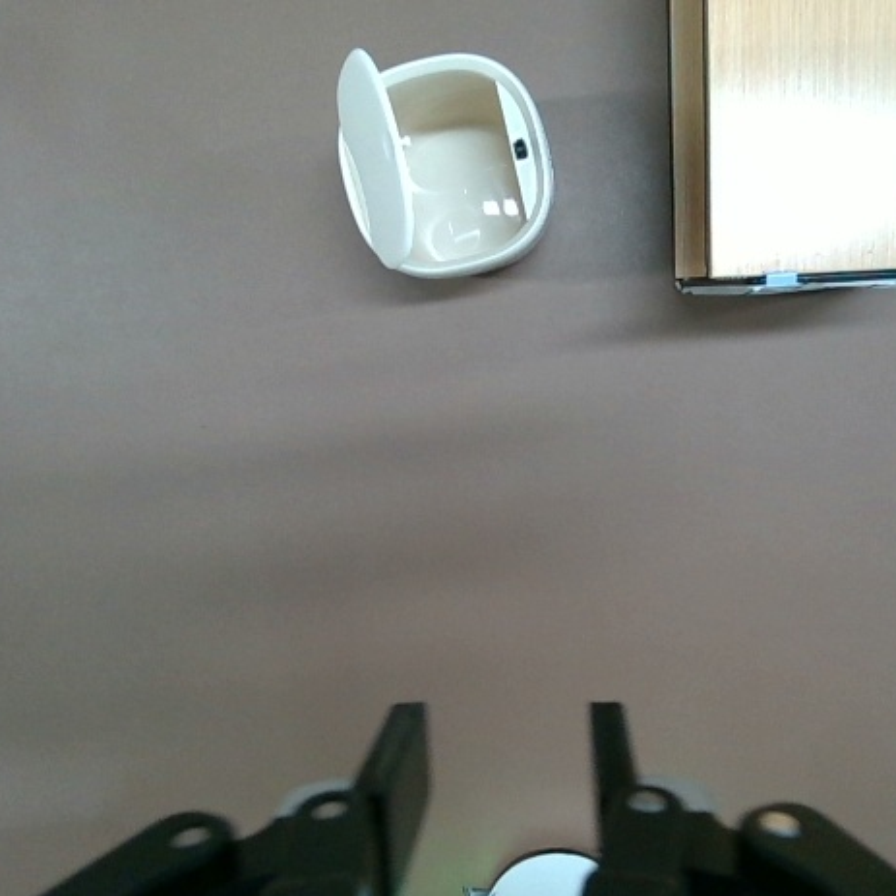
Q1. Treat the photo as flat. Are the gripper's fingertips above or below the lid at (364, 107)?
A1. Below.

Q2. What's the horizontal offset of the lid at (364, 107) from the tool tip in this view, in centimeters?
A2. Left 10.4 centimeters.

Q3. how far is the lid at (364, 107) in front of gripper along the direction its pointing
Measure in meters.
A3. 0.301 meters.

